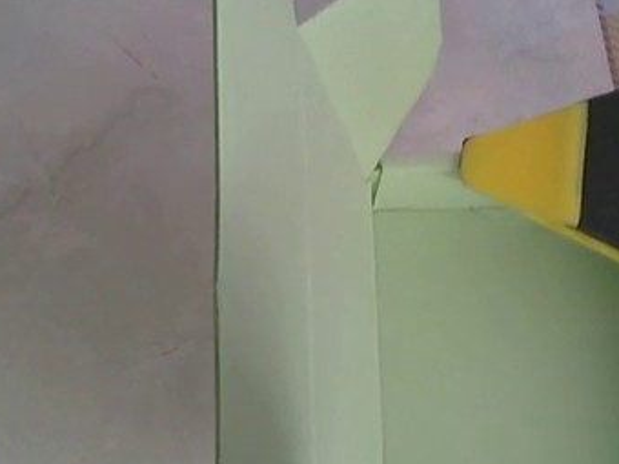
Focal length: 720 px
Prompt: Which would the camera see as farther away: point <559, 128> or point <84, 191>?
Response: Point <84, 191>

Prompt: Which would the camera see as farther away: point <8, 290> or point <93, 135>?
Response: Point <93, 135>

Prompt: depth from camera for point <146, 292>
(Unit: metres)
Response: Around 0.263 metres

Prompt: Find the distance between point <554, 410> and the camera. (Unit: metres)
Response: Around 0.240 metres

Prompt: In this picture, how far from the camera is point <585, 437> (metres)?
Response: Around 0.239 metres

Prompt: In the actual world, point <8, 290> is how far from point <84, 191> (metres)?
Response: Around 0.046 metres

